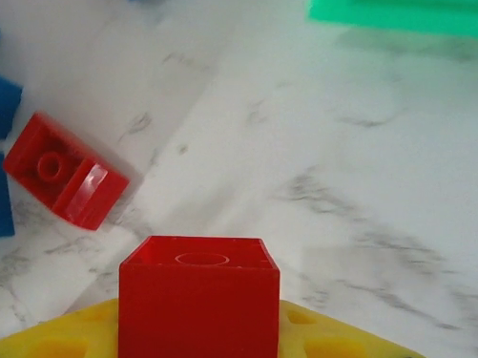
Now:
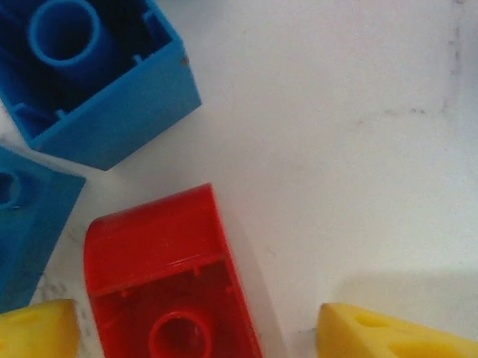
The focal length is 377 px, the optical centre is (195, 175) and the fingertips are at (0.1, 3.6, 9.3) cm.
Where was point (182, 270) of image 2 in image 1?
[34, 139]
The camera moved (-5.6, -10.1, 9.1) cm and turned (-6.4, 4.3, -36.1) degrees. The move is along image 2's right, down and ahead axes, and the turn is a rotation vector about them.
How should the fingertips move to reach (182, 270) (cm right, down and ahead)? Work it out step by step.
Same point in image 1: (34, 139)
Lens distortion: small
Corrected for the turn = (34, 139) rotated by (6.4, -4.3, 36.1) degrees = (65, -7)
Shift in y = -7 - 270 = -277 px
Pixels from centre = -7 - 175 = -182 px
Depth = (focal length * move down - pixels from centre * move ahead) / shift = (377 * (-10.1) - (-182) * 9.1) / (-277) = (-3807.7 - (-1656.2)) / (-277) = -2151.5 / (-277) = 7.8 cm
Right of the camera = (x - centre x) * depth / focal length = (182 - 195) * 7.8 / 377 = -0.3 cm
Down from the camera = (y - centre y) * depth / focal length = (270 - 175) * 7.8 / 377 = 2.0 cm
From the fingertips = (right, down, depth) - fingertips = (-0.3, 2.0, 7.8) - (0.1, 3.6, 9.3) = (-0.4, -1.6, -1.5) cm
If I closed now, would that point be between the fingertips? no
